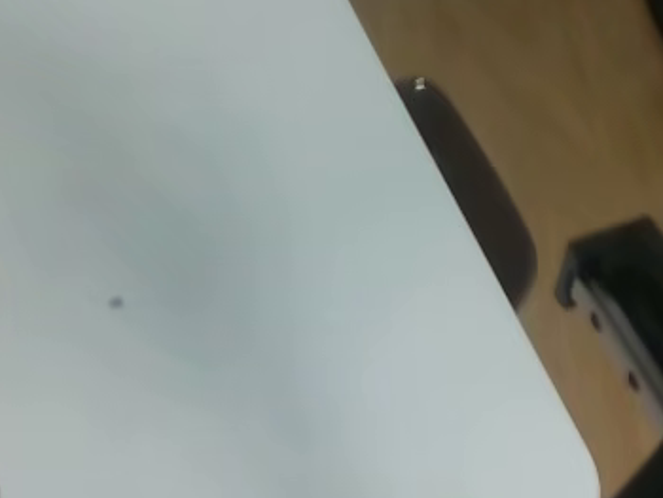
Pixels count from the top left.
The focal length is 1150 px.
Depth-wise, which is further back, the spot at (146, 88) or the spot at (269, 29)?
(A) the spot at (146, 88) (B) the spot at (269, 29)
B
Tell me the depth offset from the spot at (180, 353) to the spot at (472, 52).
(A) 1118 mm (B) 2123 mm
B
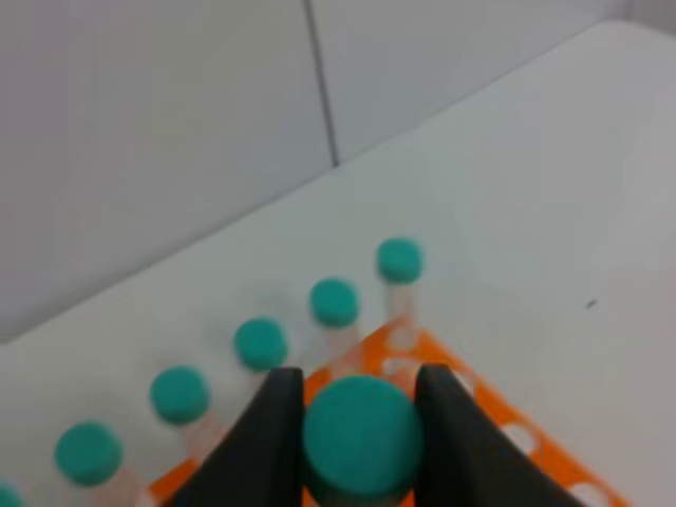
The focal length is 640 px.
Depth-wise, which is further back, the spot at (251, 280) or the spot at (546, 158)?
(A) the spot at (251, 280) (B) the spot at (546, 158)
B
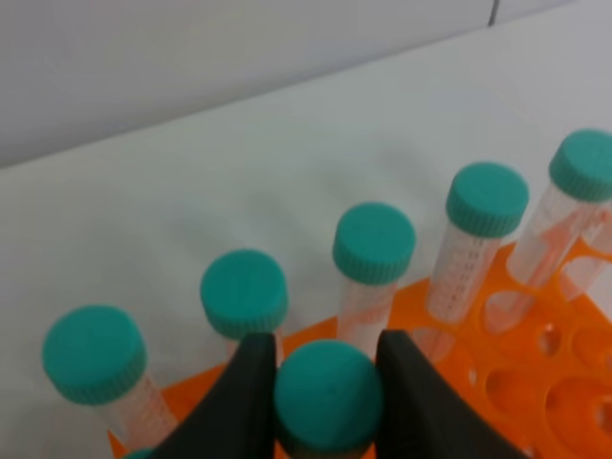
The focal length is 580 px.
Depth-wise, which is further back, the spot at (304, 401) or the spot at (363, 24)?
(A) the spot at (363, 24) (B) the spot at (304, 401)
A
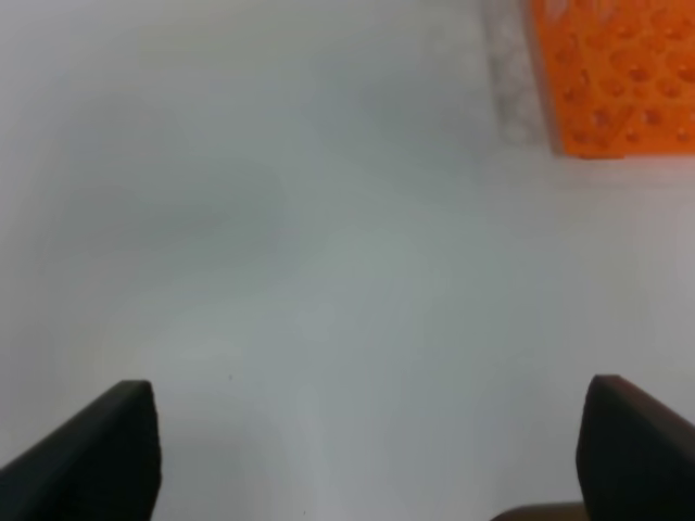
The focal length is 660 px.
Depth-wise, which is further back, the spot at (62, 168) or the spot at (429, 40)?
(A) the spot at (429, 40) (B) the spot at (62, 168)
A
